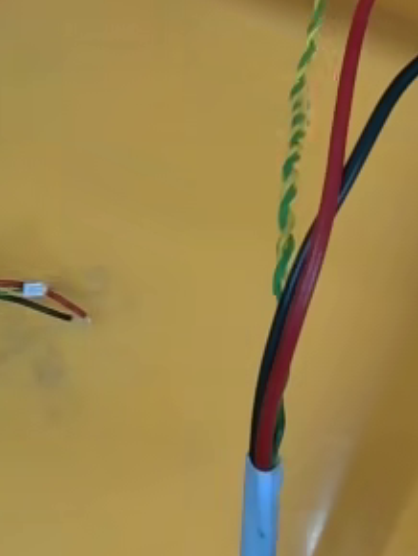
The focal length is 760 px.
<question>So how far is point [35, 0] from point [116, 357]?
a: 11 cm
b: 6 cm</question>
<answer>a</answer>
<question>Is point [39, 12] nearer to the camera than point [116, 357], or the other way round?
a: point [116, 357]
b: point [39, 12]</question>
<answer>b</answer>
<question>In terms of distance from the camera, does point [35, 0] exceed point [192, 374]?
a: Yes
b: No</question>
<answer>b</answer>
<question>Point [192, 374] and point [340, 284]: distance?
a: 10 cm
b: 6 cm</question>
<answer>b</answer>
<question>Estimate the true distance between point [221, 66] and point [39, 12].
a: 5 cm
b: 20 cm
c: 8 cm
d: 13 cm</question>
<answer>a</answer>
<question>I want to know how far point [248, 344] is from the camera.
a: 24 cm
b: 112 cm
c: 52 cm</question>
<answer>a</answer>
<question>How far is point [221, 66] from me, looking through this camera?
a: 14 cm
b: 21 cm</question>
<answer>b</answer>
<question>What is the distance between the camera and point [340, 284]?
a: 24 cm
b: 85 cm
c: 12 cm
d: 45 cm</question>
<answer>a</answer>
